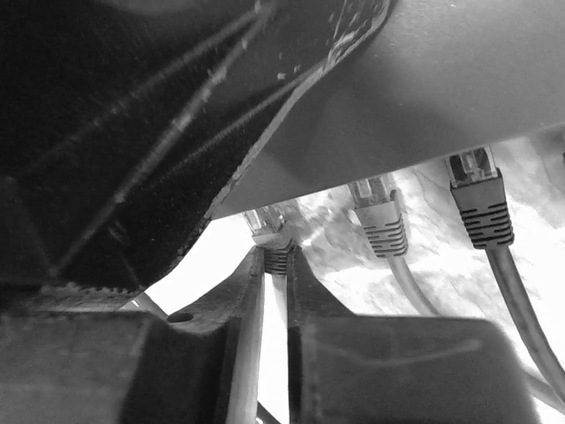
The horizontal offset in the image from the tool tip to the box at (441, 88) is 4.4 centimetres to the right.
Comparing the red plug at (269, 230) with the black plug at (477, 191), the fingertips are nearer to the red plug.
